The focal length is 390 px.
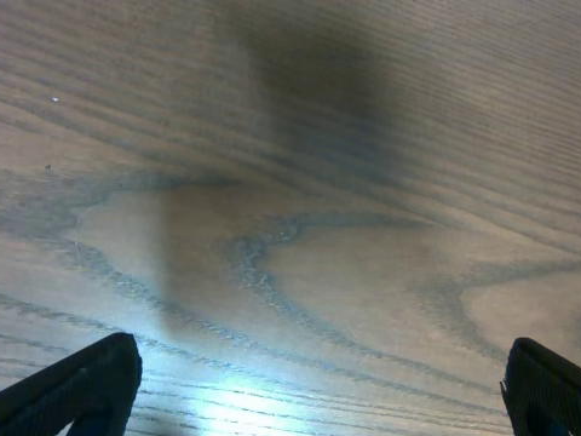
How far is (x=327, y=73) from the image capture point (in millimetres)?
203

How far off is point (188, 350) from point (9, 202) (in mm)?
103

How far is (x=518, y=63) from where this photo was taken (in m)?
0.22

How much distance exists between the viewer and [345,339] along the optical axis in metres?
0.20

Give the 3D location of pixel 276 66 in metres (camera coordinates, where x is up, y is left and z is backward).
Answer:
(0.077, 0.007, -0.200)

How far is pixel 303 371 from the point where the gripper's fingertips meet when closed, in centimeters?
10.8

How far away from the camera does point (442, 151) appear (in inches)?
8.28

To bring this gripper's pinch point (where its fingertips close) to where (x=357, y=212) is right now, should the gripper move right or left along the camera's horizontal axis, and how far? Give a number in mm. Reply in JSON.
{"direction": "right", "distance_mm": 29}

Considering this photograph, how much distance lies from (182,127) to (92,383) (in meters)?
0.13

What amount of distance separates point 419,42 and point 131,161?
163mm

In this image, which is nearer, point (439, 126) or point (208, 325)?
point (208, 325)

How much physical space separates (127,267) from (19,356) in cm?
5.8

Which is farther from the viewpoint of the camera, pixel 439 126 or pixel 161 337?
pixel 439 126

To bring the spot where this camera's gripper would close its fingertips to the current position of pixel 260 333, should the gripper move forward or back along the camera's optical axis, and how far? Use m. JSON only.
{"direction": "forward", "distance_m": 0.097}

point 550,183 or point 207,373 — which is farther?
point 550,183

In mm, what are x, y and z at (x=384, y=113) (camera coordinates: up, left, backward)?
(56, -50, -207)

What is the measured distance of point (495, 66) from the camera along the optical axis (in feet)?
0.71

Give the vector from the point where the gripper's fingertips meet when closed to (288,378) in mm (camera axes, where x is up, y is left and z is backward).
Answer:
(-45, 7, -98)

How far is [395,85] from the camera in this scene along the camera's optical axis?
8.20 inches

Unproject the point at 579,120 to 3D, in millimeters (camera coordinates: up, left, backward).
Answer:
(59, -175, -224)

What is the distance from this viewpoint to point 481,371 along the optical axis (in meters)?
0.21

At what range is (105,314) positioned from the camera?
18.3 cm

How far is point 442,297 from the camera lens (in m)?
0.21

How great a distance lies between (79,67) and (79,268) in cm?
9.2

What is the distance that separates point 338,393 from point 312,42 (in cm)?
17.9
